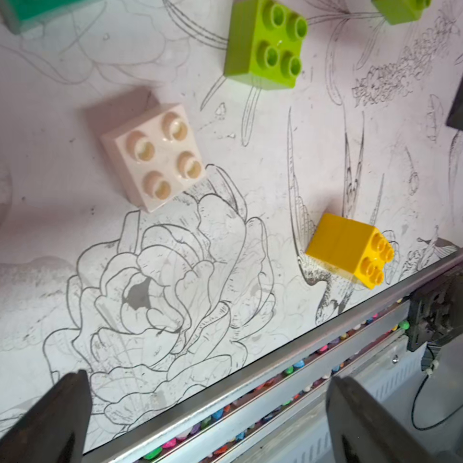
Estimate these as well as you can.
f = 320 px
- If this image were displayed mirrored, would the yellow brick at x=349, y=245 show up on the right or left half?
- left
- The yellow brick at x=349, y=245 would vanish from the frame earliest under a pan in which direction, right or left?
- left
